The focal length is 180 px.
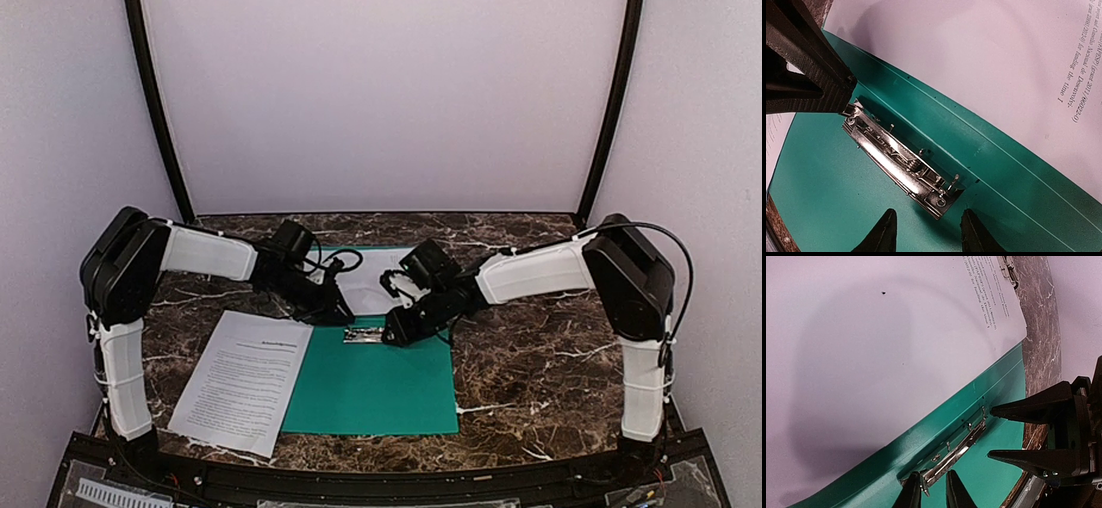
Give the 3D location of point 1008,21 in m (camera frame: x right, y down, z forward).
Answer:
(0.048, -0.064, 0.090)

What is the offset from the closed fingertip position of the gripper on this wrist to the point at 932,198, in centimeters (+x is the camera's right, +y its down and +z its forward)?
(0.1, -1.2, 0.1)

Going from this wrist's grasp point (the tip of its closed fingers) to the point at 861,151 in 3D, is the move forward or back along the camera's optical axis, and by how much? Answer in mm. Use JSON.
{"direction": "forward", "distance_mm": 26}

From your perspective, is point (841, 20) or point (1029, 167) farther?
point (841, 20)

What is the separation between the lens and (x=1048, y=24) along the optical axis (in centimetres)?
8.1

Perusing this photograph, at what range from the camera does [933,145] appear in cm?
10.1

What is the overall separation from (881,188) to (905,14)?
0.125 meters

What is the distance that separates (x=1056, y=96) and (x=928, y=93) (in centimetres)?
7.4

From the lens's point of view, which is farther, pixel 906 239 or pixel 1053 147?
pixel 906 239

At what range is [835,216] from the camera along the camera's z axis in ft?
0.420

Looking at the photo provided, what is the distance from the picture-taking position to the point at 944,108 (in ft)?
0.331

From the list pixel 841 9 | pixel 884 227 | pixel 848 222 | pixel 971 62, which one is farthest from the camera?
pixel 841 9

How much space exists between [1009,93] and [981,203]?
61 millimetres

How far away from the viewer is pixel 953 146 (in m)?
0.097

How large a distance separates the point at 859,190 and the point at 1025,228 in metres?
0.112

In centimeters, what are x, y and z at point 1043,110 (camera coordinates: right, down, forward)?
(6.1, -0.8, 8.2)

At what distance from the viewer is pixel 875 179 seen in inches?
4.49

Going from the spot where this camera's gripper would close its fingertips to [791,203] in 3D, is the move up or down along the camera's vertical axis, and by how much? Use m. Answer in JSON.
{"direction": "down", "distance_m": 0.041}

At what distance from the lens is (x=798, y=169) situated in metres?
0.152

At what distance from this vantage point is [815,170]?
5.47 inches

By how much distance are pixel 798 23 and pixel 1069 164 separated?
16.9 cm

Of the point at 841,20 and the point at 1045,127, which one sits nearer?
the point at 1045,127

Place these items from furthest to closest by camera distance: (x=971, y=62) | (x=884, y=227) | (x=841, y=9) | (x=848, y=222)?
(x=841, y=9) → (x=848, y=222) → (x=971, y=62) → (x=884, y=227)

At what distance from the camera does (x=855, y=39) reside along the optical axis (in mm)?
130

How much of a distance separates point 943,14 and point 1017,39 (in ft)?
0.169

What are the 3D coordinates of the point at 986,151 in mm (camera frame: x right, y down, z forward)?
(30, 13, 91)

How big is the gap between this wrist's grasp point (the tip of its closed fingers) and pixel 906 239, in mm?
29
